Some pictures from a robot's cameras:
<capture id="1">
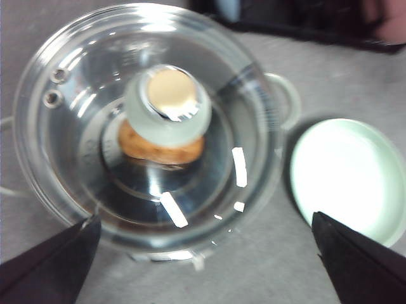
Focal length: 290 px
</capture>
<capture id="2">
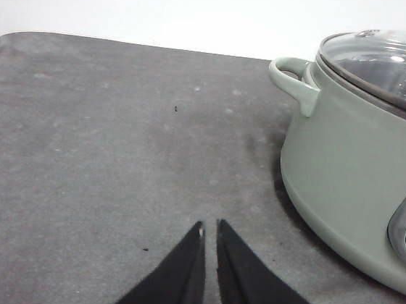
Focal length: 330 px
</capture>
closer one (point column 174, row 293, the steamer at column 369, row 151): point column 174, row 293
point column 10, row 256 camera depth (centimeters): 24.3
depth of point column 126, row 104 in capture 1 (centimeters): 23.9
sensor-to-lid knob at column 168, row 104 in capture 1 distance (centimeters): 21.7
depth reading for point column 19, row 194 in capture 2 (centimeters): 29.5
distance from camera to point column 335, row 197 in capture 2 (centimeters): 23.7
